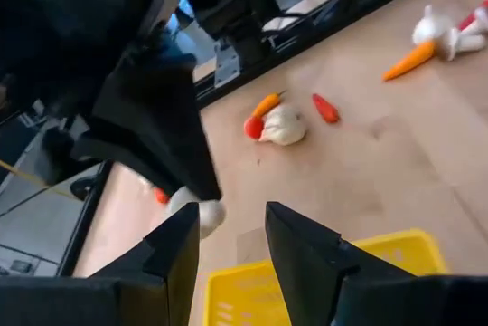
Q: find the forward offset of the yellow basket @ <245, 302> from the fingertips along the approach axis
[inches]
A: 3.5 inches
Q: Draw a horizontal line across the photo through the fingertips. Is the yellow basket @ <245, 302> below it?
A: Yes
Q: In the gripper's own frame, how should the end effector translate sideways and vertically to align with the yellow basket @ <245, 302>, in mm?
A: Right by 18 millimetres, then down by 129 millimetres
